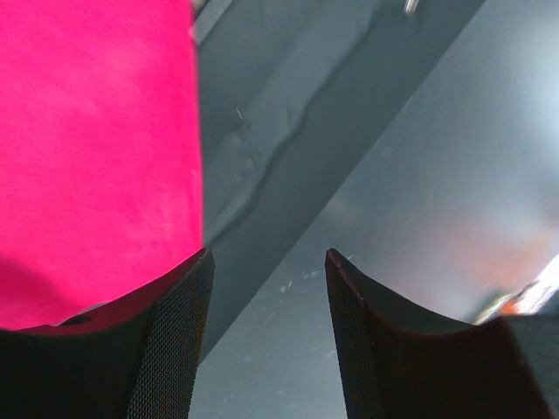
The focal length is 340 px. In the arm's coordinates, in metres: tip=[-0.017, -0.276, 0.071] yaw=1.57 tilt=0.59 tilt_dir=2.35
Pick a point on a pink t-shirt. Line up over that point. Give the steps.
Pink t-shirt: at (101, 172)
Spot straight below the gripper: (226, 204)
Offset right in the picture ≈ -0.059 m
Offset up in the picture ≈ 0.030 m
Picture right, in the arm's axes = (cos(yaw), sin(yaw)) = (cos(1.57), sin(1.57)) = (0.001, 1.000)
Picture up, in the arm's axes = (-sin(yaw), cos(yaw)) = (-1.000, 0.001)
Move = offset right × picture right + offset up × picture up = -0.059 × (0.001, 1.000) + 0.030 × (-1.000, 0.001) = (-0.030, -0.059) m
New position = tip + move = (-0.017, -0.276) + (-0.030, -0.059) = (-0.047, -0.335) m
Distance to move = √((-0.030)² + (-0.059)²) = 0.066 m
Lined up before the move (within 0.02 m)? 0.066 ≥ 0.02, so no
